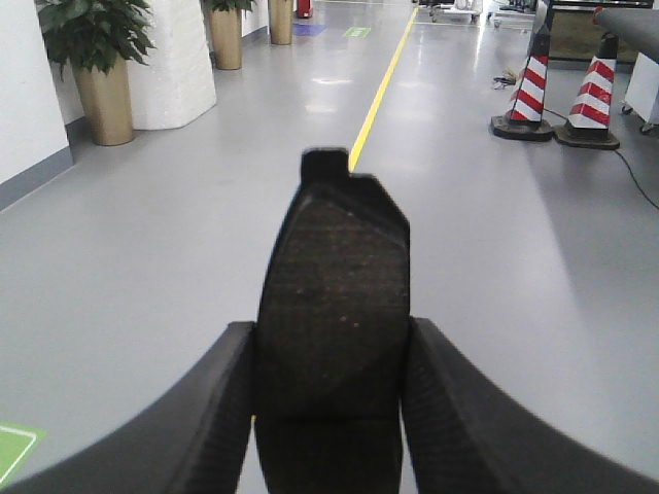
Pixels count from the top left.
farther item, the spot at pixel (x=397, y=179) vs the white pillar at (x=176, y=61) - The white pillar at (x=176, y=61)
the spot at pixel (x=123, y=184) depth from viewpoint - 2.58 m
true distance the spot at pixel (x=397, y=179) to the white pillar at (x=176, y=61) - 1.58 m
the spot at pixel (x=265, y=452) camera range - 0.14 m
